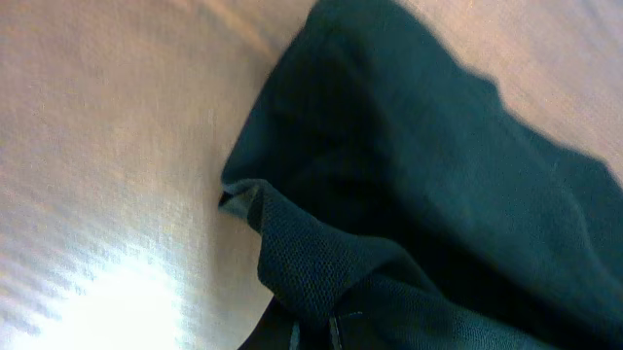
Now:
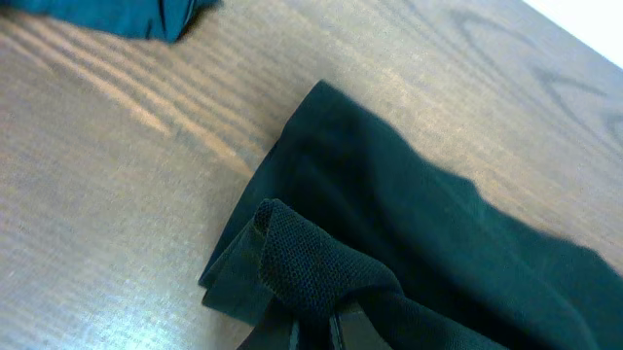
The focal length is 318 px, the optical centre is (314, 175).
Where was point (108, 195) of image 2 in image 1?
[132, 68]
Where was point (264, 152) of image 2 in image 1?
[287, 38]
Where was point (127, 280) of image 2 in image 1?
[155, 151]
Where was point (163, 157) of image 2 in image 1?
[184, 35]
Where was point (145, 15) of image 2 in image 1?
out of view
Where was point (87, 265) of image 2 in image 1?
[116, 134]
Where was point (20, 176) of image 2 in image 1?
[41, 40]
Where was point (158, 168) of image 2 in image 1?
[180, 45]
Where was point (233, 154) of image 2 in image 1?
[255, 37]
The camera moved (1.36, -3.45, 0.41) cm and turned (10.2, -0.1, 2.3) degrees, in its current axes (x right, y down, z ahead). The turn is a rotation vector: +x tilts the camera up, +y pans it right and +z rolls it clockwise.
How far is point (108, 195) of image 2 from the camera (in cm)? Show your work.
Same point in image 1: (132, 68)
Lens distortion: small
Corrected for the turn = (132, 68) rotated by (-10.2, 0.1, -2.3) degrees = (137, 135)
Disparity in y = 135 − 195 = -60 px
Pixels from centre = 135 − 175 = -40 px
Depth = (focal length × move down − pixels from centre × move ahead) ÷ disparity = (318 × (-3.45) − (-40) × 0.41) ÷ (-60) = (-1097.1 − (-16.4)) ÷ (-60) = -1080.7 ÷ (-60) = 18.0 cm
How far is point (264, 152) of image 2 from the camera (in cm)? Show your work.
Same point in image 1: (287, 38)
Lens distortion: small
Corrected for the turn = (287, 38) rotated by (-10.2, 0.1, -2.3) degrees = (285, 102)
Disparity in y = 102 − 152 = -50 px
Pixels from centre = 102 − 175 = -73 px
Depth = (focal length × move down − pixels from centre × move ahead) ÷ disparity = (318 × (-3.45) − (-73) × 0.41) ÷ (-50) = (-1097.1 − (-29.93)) ÷ (-50) = -1067.17 ÷ (-50) = 21.3 cm
